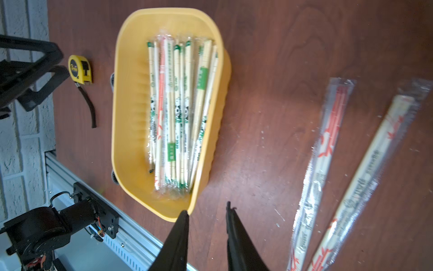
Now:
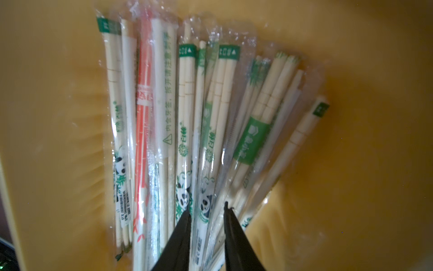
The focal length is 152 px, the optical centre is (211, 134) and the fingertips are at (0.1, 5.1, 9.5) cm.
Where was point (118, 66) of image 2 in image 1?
[153, 59]
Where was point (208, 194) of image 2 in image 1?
[186, 106]
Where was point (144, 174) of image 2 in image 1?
[162, 104]
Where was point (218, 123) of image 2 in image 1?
[187, 72]
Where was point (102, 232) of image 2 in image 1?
[142, 157]
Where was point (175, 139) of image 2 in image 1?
[173, 84]
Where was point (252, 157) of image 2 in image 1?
[203, 85]
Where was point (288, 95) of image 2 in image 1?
[212, 55]
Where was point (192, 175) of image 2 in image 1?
[180, 99]
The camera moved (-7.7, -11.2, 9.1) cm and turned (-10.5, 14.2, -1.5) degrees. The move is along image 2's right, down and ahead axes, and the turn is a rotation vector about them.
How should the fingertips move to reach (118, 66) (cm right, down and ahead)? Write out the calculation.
In image 1: (153, 59)
Lens distortion: small, but non-square pixels can throw off triangulation
Depth ≈ 9.0 cm
Right of the camera ≈ -5.4 cm
Down from the camera ≈ -3.7 cm
From the fingertips = (right, down, depth) − fingertips = (-5.4, -3.7, 9.0) − (0.1, 5.1, 9.5) = (-5.5, -8.8, -0.5) cm
Is that point where the fingertips would close? no
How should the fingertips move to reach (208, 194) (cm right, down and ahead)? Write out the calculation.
In image 1: (186, 106)
Lens distortion: small
With the camera's turn undone = (186, 106) rotated by (10.5, -14.2, 1.5) degrees = (143, 71)
Parallax in y = 71 − 194 = -123 px
Pixels from centre = 71 − 134 = -63 px
Depth = (focal length × move down − pixels from centre × move ahead) ÷ parallax = (152 × (-11.2) − (-63) × 9.1) ÷ (-123) = (-1702.4 − (-573.3)) ÷ (-123) = -1129.1 ÷ (-123) = 9.2 cm
Right of the camera ≈ -0.1 cm
Down from the camera ≈ 3.4 cm
From the fingertips = (right, down, depth) − fingertips = (-0.1, 3.4, 9.2) − (0.1, 5.1, 9.5) = (-0.2, -1.7, -0.3) cm
Is that point where the fingertips would close? maybe
